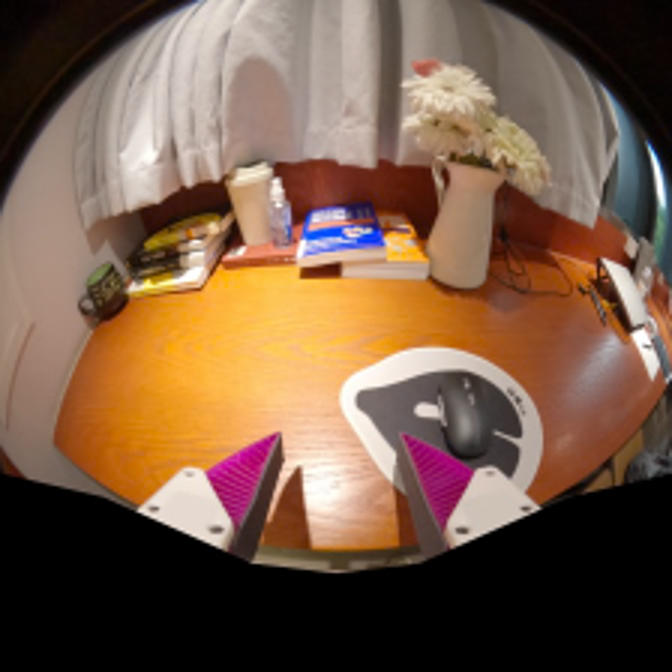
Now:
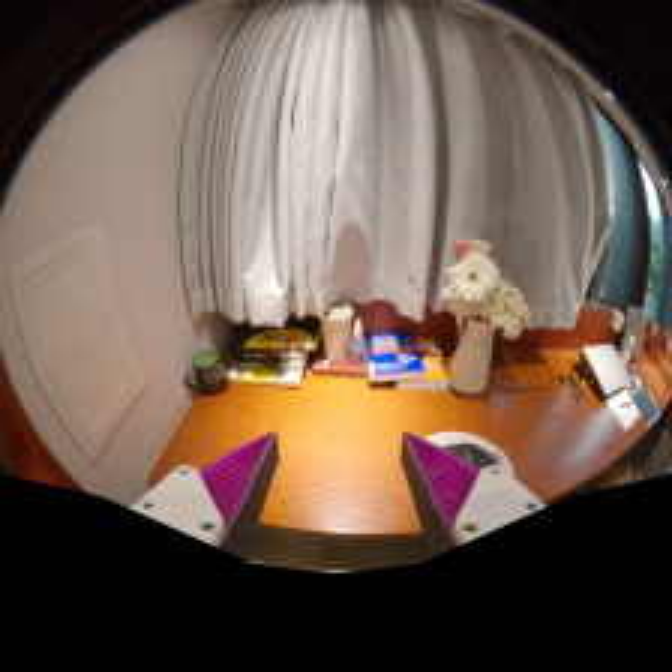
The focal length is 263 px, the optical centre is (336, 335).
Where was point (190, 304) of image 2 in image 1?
[82, 216]
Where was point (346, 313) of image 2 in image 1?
[259, 173]
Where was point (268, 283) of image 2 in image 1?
[144, 153]
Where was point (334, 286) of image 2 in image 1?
[235, 137]
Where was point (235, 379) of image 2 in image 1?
[134, 293]
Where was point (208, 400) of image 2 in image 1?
[107, 326]
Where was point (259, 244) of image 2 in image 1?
[139, 116]
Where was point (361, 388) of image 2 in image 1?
[291, 279]
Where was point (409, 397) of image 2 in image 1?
[364, 290]
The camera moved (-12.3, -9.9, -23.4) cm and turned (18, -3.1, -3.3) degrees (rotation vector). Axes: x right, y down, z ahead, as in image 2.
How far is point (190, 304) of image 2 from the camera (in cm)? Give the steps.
Same point in image 1: (82, 216)
Lens distortion: too large to triangulate
Depth by eye: about 61.7 cm
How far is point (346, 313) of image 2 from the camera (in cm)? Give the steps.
Same point in image 1: (259, 173)
Lens distortion: too large to triangulate
Depth by eye: about 68.7 cm
